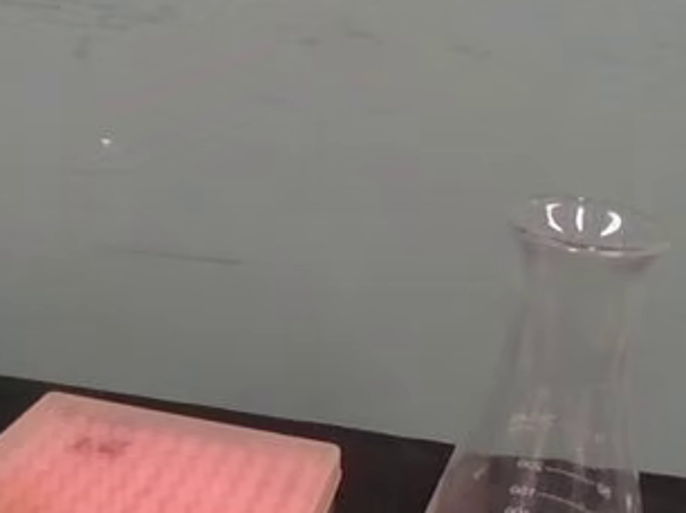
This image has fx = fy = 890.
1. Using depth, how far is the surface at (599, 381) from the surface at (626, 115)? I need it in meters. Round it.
Approximately 0.40m.
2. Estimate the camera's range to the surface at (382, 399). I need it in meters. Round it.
The camera is 0.70m from the surface at (382, 399).
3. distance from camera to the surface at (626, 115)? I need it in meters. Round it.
Roughly 0.60m.
